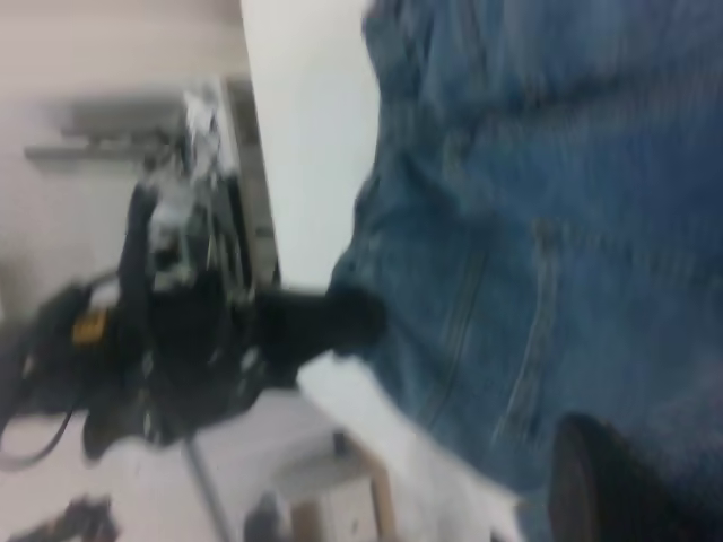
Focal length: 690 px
Can you tell me whether pixel <409, 63> or pixel <64, 51> is closer to the camera? pixel <409, 63>
Less than 500 cm between the lens and pixel <327, 451>? (yes/no) yes
how far away is pixel <395, 77> from the camera in this shot
Report lengths in cm. about 41.4 cm
distance from camera to pixel <52, 241> (cm)? about 228.5 cm
Which is at a greater distance from the camera, pixel <210, 34> or pixel <359, 525>? pixel <359, 525>
what's the real distance pixel <395, 77> to pixel <409, 63>
Report lengths in cm. about 1.2 cm
Could you work out the distance between pixel <52, 241> and pixel <359, 525> (cm)? about 152.8 cm
